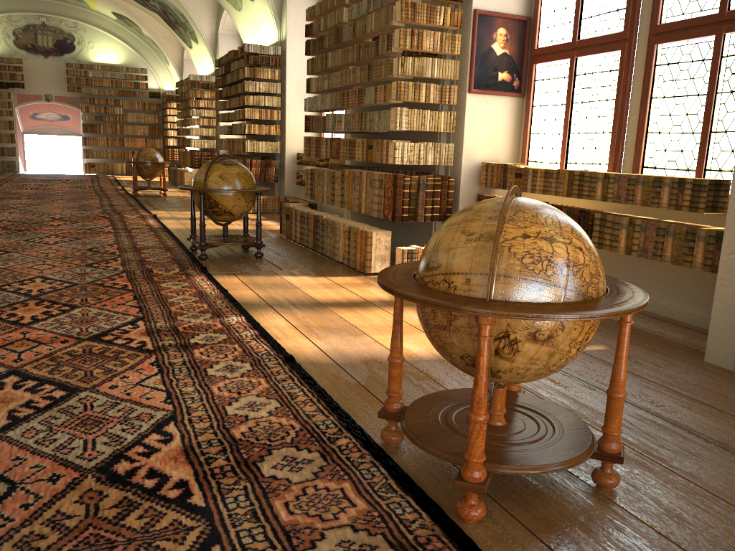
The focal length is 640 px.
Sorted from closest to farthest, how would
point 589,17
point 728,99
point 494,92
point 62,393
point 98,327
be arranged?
point 62,393, point 98,327, point 728,99, point 589,17, point 494,92

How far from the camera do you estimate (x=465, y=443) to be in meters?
3.02

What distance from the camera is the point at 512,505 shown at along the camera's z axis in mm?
2942

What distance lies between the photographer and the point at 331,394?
4190mm

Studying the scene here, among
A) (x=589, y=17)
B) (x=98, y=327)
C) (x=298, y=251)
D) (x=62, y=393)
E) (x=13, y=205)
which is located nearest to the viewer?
(x=62, y=393)

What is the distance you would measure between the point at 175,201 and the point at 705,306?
1412cm

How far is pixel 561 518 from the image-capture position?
2.85 meters

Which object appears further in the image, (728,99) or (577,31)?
(577,31)

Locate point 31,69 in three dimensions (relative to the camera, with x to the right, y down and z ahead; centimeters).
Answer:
(-1475, -963, 2798)

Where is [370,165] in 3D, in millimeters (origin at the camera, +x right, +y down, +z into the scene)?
(42, -2062, 10678)

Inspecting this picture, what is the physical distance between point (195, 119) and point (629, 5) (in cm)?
1758

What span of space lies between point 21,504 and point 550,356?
7.86 feet

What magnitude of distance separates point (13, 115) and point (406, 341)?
28239 millimetres

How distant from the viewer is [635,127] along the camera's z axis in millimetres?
6812

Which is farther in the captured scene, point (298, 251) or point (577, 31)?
point (298, 251)

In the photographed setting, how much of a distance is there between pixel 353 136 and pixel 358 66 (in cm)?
190

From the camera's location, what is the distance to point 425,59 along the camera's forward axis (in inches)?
306

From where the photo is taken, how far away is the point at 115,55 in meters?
29.2

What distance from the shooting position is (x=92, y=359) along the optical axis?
4604 mm

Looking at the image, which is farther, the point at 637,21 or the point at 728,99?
the point at 637,21

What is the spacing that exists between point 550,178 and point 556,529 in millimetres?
5058

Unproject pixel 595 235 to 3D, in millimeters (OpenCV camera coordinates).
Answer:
(2345, -541, 6549)

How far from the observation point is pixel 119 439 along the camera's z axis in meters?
3.39
